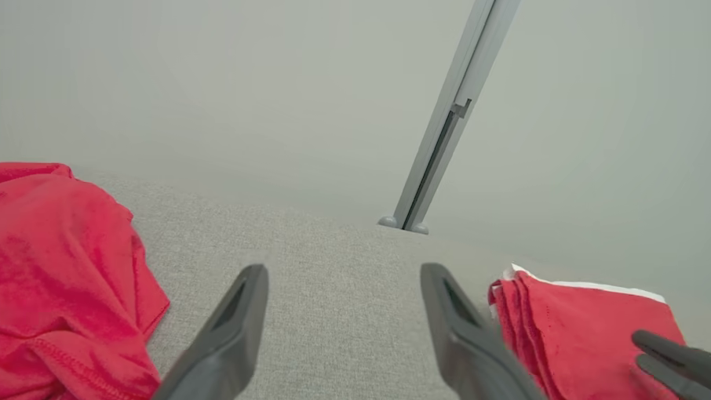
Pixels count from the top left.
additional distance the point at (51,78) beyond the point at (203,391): 580 mm
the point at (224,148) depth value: 721 mm
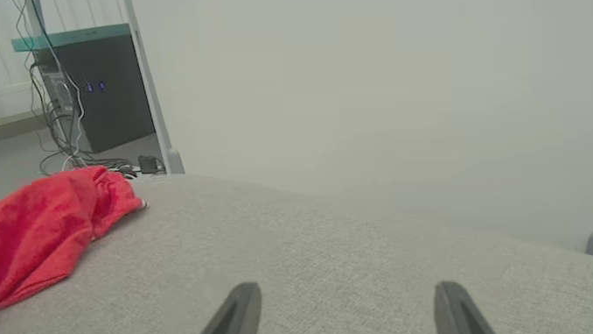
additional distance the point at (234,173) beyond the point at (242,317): 910 mm
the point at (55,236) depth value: 327 mm
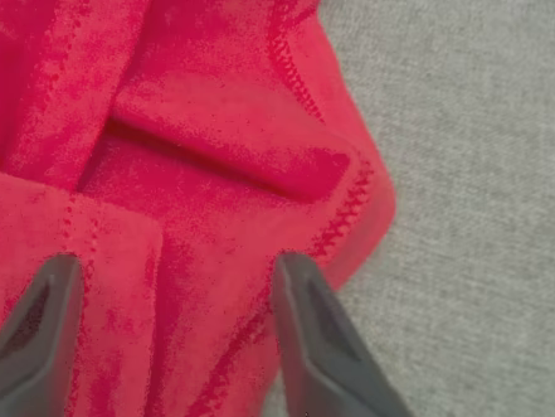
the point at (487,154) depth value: 144 mm
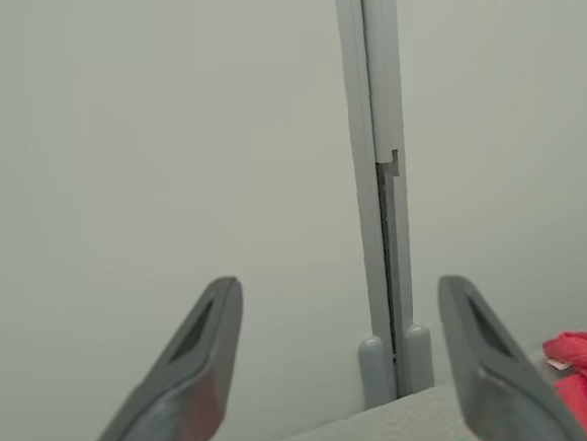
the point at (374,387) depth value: 711 mm
